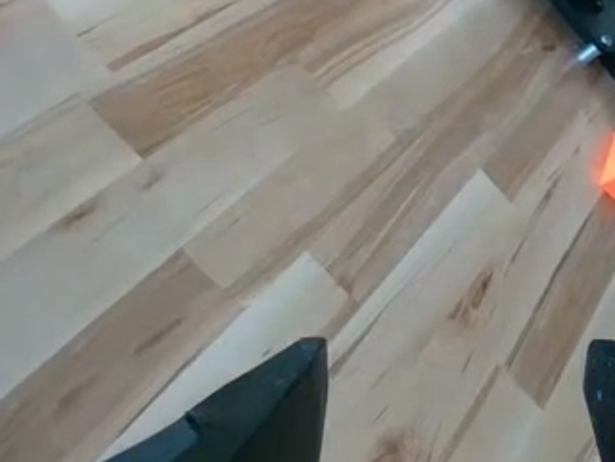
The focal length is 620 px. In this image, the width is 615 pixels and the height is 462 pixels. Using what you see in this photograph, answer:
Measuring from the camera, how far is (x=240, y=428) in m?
0.07

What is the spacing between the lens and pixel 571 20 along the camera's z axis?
19.66 inches

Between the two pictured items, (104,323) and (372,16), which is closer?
(104,323)

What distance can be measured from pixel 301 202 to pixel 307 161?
0.085 ft

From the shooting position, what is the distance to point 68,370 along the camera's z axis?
0.919 ft

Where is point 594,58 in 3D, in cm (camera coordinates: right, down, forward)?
(24.6, -14.9, 50.6)

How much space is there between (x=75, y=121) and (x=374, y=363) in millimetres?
191

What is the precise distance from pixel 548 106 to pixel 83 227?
1.130 ft

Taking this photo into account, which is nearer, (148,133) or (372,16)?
(148,133)

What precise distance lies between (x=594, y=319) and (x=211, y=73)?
296 mm

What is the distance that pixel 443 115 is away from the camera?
417 mm

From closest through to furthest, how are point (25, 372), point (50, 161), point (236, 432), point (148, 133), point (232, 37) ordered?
1. point (236, 432)
2. point (25, 372)
3. point (50, 161)
4. point (148, 133)
5. point (232, 37)

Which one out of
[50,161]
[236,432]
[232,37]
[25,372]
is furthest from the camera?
[232,37]

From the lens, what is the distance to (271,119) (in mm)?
363

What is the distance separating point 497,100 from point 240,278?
242 mm

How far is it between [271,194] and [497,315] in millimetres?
159

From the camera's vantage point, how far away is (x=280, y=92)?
0.37 meters

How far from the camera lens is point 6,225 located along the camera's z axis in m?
0.29

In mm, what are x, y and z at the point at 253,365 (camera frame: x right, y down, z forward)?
(-25, 66, 310)

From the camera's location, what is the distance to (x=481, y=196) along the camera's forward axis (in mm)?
406

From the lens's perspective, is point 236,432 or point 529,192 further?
point 529,192

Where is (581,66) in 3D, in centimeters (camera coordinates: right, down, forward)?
(23.1, -14.0, 50.1)

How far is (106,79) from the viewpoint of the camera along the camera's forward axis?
333 mm
